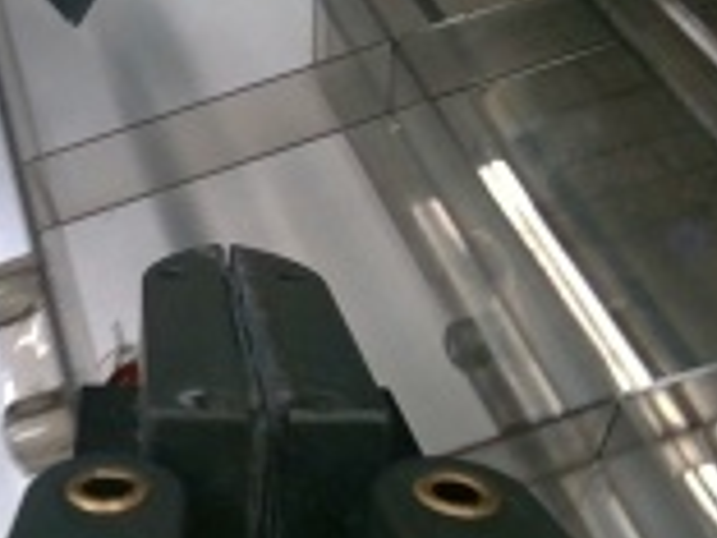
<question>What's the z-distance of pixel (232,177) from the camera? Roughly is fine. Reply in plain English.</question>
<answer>Looks like 27 centimeters.</answer>
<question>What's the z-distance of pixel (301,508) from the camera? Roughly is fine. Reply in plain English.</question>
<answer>Roughly 8 centimeters from the viewpoint.</answer>
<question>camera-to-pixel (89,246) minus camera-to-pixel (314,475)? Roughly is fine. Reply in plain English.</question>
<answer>It's 18 centimeters deeper.</answer>
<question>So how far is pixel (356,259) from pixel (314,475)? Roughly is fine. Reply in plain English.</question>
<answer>18 centimeters or so.</answer>
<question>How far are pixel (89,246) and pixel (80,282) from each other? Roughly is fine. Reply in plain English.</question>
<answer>Roughly 1 centimeter in a straight line.</answer>
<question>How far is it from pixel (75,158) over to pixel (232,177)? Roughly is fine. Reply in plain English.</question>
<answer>About 11 centimeters.</answer>
